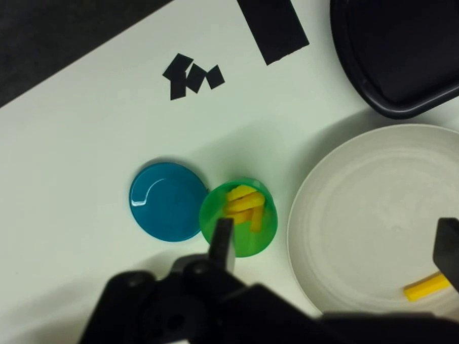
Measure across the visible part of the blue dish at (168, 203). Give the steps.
Real span ≈ 9.8 cm
Edges: (158, 239), (175, 163)
Span in pixels = √((175 - 158)² + (239 - 163)²) = 78 px
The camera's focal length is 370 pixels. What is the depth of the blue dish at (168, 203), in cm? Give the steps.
Depth = focal length × real span / span in pixels = 370 × 9.8 / 78 = 46.5 cm
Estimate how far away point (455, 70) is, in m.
0.376
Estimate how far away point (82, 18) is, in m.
1.113
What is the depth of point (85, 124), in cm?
43.0
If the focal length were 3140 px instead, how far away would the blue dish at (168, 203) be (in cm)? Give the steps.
Depth = focal length × real span / span in pixels = 3140 × 9.8 / 78 = 394.5 cm
